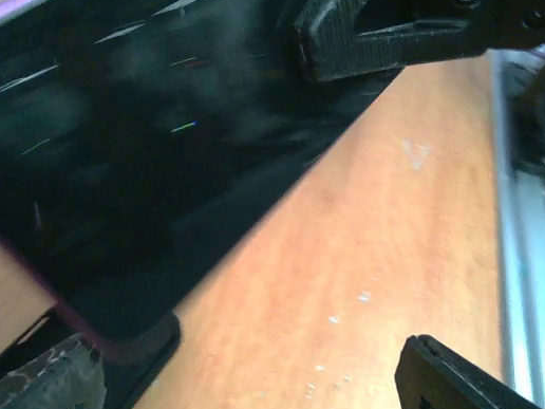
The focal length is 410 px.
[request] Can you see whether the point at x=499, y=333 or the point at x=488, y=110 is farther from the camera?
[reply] point at x=488, y=110
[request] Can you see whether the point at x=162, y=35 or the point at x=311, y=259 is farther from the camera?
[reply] point at x=311, y=259
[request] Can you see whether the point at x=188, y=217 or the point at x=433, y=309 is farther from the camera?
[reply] point at x=433, y=309
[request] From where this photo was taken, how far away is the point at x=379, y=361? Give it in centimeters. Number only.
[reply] 26.4
